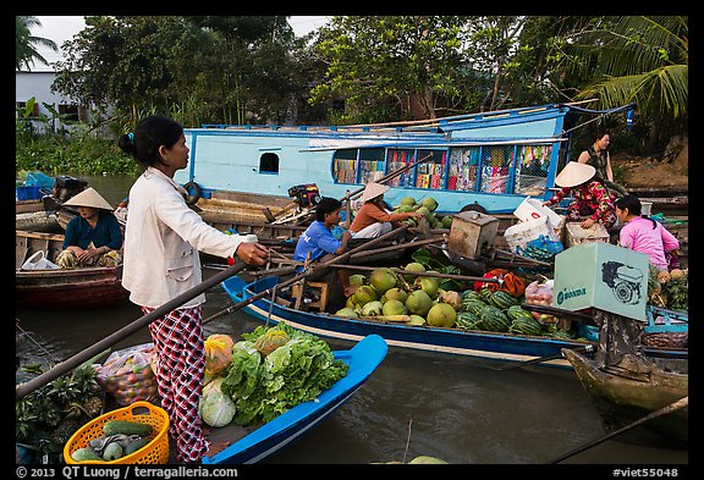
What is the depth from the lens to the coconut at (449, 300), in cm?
612.3
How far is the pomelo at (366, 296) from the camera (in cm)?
638.7
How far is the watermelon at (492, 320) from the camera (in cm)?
564.5
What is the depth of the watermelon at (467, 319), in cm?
578.5
